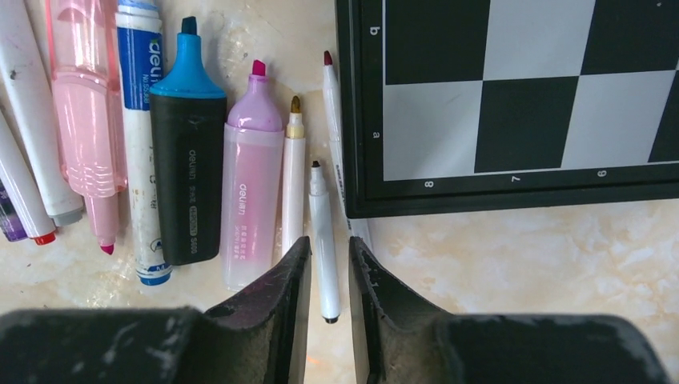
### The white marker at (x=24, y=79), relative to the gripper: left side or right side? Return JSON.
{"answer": "left"}

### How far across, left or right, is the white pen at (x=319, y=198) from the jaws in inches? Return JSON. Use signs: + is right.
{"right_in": -0.2}

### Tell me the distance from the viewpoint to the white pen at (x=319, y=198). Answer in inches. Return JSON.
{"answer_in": 6.2}

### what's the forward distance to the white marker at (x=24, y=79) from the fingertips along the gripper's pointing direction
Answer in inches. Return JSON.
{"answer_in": 1.4}

